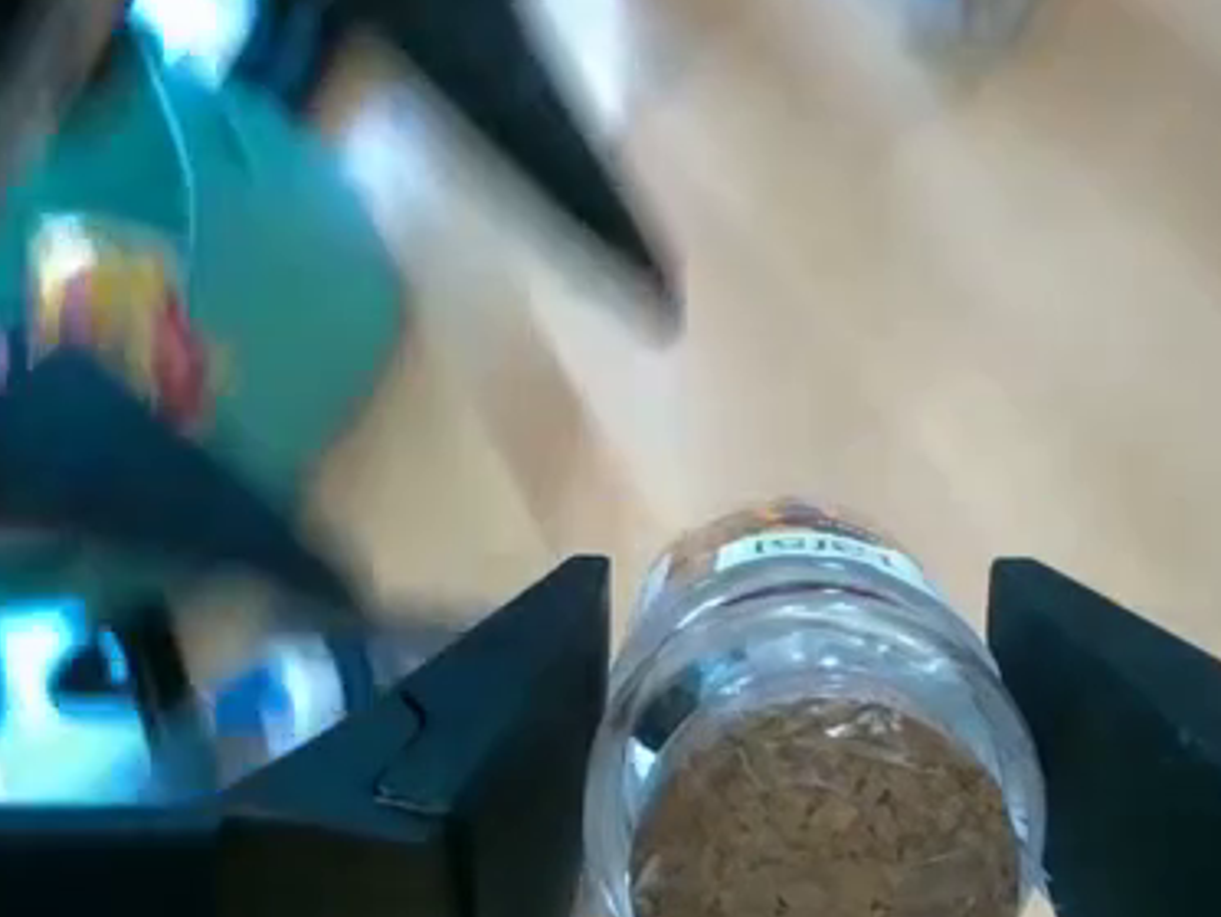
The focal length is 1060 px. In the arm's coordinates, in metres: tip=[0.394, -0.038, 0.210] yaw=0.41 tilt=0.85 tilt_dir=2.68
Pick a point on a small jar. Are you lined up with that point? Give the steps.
Small jar: pixel (800, 653)
Where the gripper would land if lowered vertically: (794, 604)
Offset right in the picture ≈ 0.016 m
Offset up in the picture ≈ -0.007 m
Picture right, in the arm's axes = (cos(yaw), sin(yaw)) = (cos(0.41), sin(0.41)) = (0.917, 0.399)
Picture up, in the arm's axes = (-sin(yaw), cos(yaw)) = (-0.399, 0.917)
Move = offset right × picture right + offset up × picture up = 0.016 × (0.917, 0.399) + (-0.007) × (-0.399, 0.917) = (0.017, 0.000) m
Goal = tip + move = (0.394, -0.038) + (0.017, 0.000) = (0.411, -0.038) m
Length of the move = √(0.017² + 0.000²) = 0.017 m
Lined up (within 0.02 m)? 0.017 < 0.02, so yes
